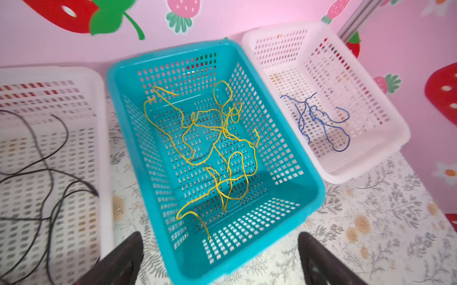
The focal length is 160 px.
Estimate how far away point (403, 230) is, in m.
0.378
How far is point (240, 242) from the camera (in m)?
0.233
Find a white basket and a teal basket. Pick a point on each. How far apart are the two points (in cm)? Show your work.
White basket: at (303, 61), depth ≈ 47.2 cm
Teal basket: at (286, 194), depth ≈ 30.7 cm
Gap in the image plane ≈ 34.5 cm
Depth gap = 47.2 − 30.7 = 16.5 cm
Total distance = √(gap in the image plane² + depth gap²) = √(34.5² + 16.5²) = 38.2 cm
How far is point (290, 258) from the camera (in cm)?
31.7
